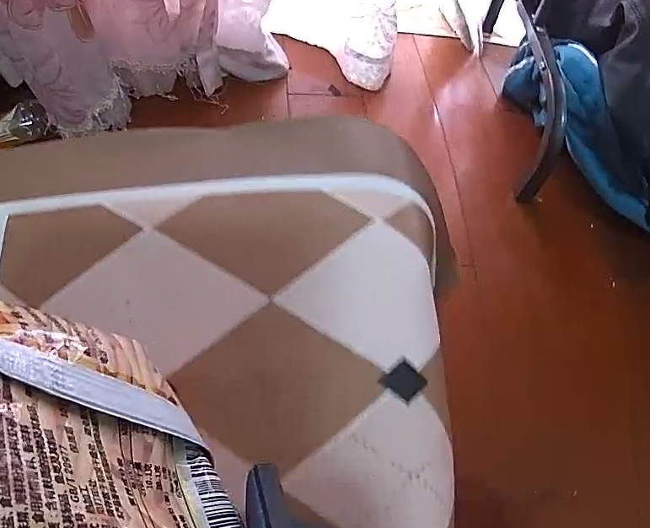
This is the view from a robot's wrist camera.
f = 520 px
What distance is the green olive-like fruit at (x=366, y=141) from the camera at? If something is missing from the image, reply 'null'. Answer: null
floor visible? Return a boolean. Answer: True
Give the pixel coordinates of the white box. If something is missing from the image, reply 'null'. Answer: null
